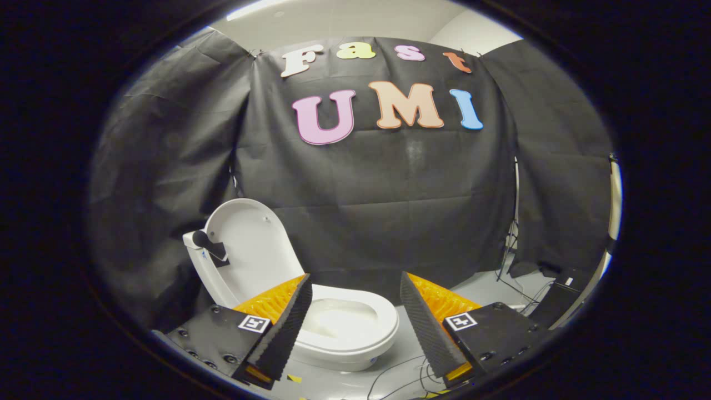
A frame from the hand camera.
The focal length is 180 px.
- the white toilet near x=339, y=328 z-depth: 0.472 metres
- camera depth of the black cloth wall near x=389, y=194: 0.785 metres
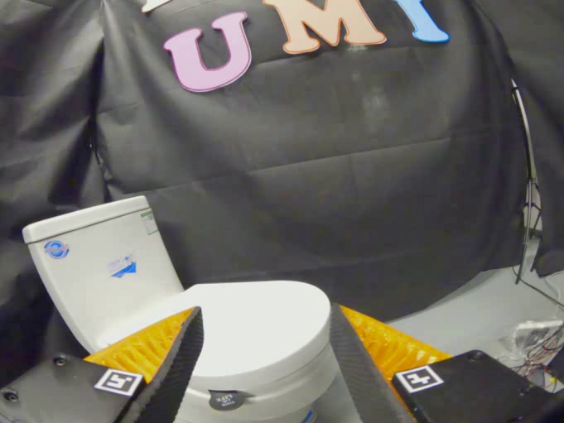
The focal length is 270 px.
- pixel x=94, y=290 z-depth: 0.464 metres
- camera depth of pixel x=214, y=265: 0.867 metres
